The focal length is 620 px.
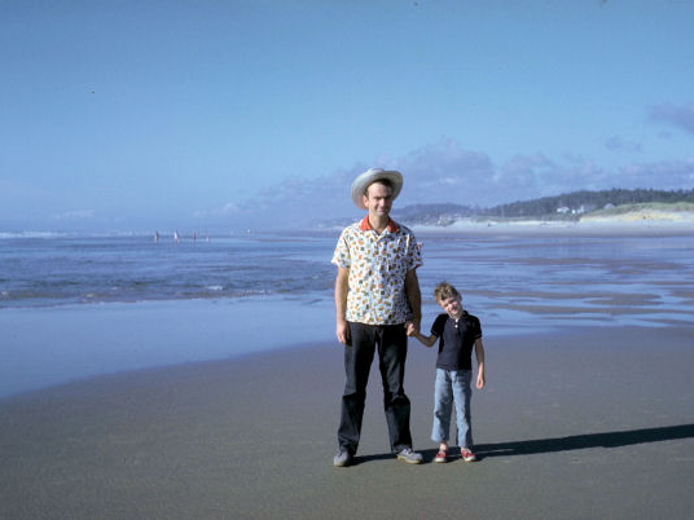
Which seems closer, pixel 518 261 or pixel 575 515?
pixel 575 515

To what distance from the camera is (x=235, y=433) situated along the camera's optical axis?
192 inches

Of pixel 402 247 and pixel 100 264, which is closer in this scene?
pixel 402 247

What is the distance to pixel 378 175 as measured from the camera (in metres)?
4.33

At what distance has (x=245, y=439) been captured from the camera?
4770 mm

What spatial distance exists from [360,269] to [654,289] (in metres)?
12.4

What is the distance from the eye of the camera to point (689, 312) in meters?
10.8

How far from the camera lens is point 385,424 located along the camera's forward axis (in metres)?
5.19

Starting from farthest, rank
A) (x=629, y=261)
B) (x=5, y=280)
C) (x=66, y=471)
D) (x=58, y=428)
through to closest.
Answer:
1. (x=629, y=261)
2. (x=5, y=280)
3. (x=58, y=428)
4. (x=66, y=471)

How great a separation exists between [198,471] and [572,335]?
6.32m

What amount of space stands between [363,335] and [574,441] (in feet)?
6.00

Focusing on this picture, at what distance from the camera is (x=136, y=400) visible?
5.88m

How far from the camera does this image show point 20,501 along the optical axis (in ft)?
12.3

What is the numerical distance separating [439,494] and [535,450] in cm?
105

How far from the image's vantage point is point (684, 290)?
552 inches

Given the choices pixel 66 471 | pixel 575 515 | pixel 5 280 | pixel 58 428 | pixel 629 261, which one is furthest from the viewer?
pixel 629 261

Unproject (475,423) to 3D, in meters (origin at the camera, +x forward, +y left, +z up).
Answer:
(5.13, -1.08, -1.37)

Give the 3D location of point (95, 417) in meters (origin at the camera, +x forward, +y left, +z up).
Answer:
(5.37, 2.18, -1.36)

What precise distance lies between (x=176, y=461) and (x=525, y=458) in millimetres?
2455

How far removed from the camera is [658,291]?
13952 millimetres

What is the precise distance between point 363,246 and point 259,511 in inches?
72.0

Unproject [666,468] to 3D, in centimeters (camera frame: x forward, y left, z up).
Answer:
(408, -214, -140)

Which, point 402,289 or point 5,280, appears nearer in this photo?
point 402,289
